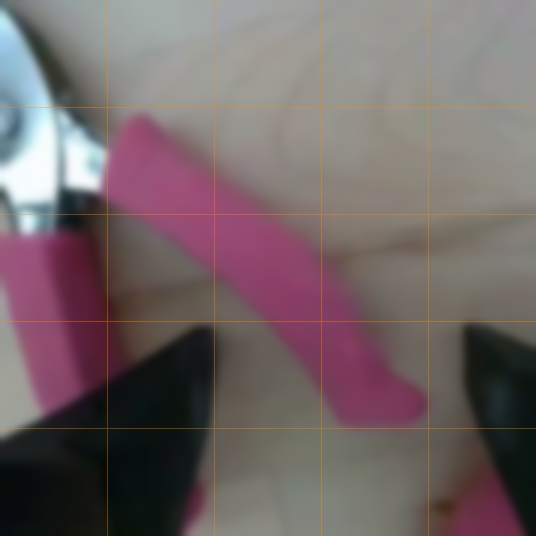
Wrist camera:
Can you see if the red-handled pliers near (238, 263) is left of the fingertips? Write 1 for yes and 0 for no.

1

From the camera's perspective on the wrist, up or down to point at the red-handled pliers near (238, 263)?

up

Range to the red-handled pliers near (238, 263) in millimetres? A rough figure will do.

88

